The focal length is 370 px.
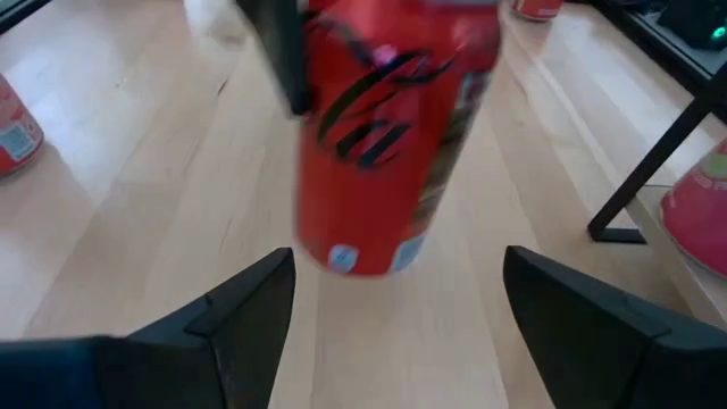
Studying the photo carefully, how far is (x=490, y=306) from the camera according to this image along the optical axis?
20.5cm

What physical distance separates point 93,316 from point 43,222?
7.9cm

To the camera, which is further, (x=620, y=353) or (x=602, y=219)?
(x=602, y=219)

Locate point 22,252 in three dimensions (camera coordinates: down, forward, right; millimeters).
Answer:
(27, 202, -189)

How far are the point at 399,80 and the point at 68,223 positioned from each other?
220 millimetres

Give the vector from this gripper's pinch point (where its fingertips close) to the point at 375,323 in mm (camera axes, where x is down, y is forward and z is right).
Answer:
(44, 84, -3)

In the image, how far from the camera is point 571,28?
48.0cm

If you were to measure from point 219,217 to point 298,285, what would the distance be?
0.071 metres

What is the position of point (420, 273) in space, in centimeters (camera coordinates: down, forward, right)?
(4.0, 21.6, 3.5)

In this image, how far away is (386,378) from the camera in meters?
0.175

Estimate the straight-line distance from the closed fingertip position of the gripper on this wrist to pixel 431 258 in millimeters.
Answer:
119

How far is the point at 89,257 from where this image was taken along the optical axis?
204 millimetres

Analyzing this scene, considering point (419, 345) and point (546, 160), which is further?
point (546, 160)

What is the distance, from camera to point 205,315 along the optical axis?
0.218ft

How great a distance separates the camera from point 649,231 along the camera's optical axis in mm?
198

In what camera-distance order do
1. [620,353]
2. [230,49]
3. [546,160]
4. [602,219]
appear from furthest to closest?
[230,49], [546,160], [602,219], [620,353]

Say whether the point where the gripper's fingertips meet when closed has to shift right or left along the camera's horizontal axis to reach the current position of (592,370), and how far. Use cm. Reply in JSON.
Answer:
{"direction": "right", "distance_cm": 3.4}

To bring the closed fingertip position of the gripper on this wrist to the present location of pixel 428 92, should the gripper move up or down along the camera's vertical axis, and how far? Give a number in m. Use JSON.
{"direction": "up", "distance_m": 0.052}

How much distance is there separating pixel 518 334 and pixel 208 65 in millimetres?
341

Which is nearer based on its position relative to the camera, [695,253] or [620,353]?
[620,353]

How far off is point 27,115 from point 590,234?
1.249ft

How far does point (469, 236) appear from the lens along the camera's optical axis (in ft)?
0.778

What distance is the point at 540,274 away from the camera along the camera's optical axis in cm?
8.6

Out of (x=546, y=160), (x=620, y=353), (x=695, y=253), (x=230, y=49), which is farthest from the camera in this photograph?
(x=230, y=49)

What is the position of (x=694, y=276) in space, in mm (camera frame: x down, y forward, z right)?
(34, 173, 160)

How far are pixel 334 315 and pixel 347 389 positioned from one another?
37 millimetres

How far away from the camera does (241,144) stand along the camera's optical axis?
27.6 centimetres
